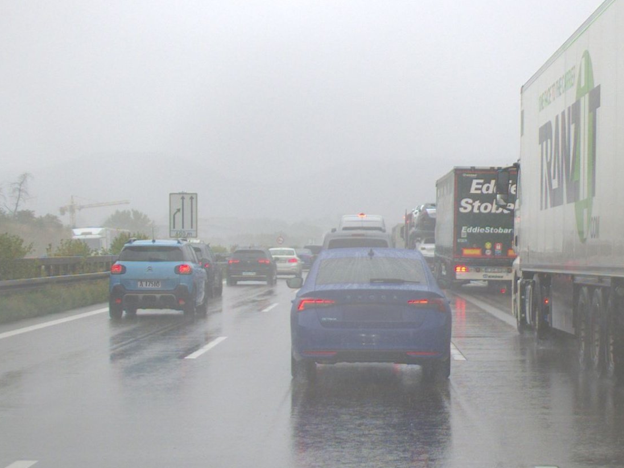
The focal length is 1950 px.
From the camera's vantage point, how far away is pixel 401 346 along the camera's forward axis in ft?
66.2

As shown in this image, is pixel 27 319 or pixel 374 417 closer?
pixel 374 417

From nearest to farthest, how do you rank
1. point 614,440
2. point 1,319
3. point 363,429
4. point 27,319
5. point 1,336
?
point 614,440 < point 363,429 < point 1,336 < point 1,319 < point 27,319

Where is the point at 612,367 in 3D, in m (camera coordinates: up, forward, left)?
(-1.16, 17.00, -2.64)

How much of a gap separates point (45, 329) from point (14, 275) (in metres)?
6.24

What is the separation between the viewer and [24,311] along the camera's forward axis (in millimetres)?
36881

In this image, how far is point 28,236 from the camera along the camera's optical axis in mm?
40607

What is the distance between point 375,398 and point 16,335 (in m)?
12.5

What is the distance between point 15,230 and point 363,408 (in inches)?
829

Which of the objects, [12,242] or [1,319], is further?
[12,242]

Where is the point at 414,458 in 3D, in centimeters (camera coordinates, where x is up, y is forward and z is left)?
(-233, 2028, -107)

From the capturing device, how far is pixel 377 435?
2022 centimetres

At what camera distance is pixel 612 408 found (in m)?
16.9

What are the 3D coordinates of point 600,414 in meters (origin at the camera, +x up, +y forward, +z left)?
(-1.57, 16.88, -2.51)

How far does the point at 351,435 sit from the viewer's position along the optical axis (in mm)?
20267

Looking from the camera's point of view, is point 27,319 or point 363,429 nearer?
point 363,429

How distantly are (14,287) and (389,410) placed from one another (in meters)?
19.3

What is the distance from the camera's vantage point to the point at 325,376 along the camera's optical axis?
66.8ft

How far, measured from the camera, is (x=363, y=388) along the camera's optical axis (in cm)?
2029

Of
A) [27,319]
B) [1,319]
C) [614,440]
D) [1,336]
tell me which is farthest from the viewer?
[27,319]

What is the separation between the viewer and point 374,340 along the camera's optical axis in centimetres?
2022

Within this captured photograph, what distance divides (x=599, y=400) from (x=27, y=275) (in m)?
24.1

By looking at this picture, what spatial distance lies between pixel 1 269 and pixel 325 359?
19300mm
